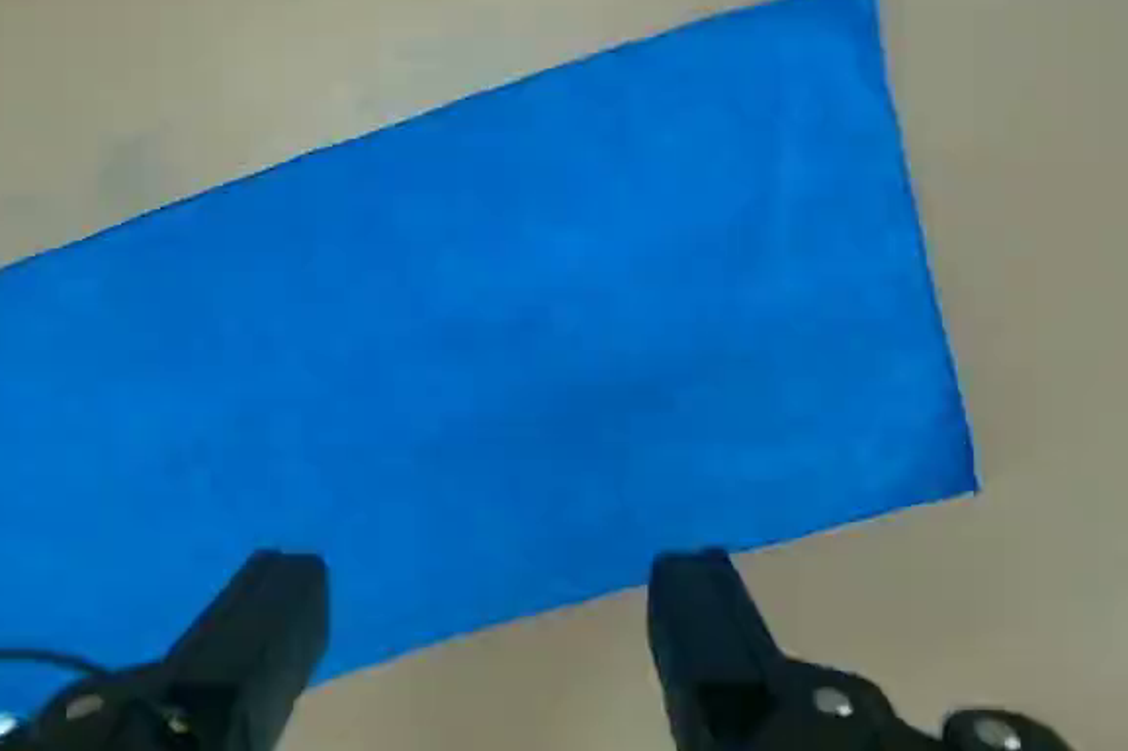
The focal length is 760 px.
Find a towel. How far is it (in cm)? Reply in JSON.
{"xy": [460, 321], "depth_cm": 48.6}
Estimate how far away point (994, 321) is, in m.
0.490
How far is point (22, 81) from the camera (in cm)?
45.7
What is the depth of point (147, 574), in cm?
51.8
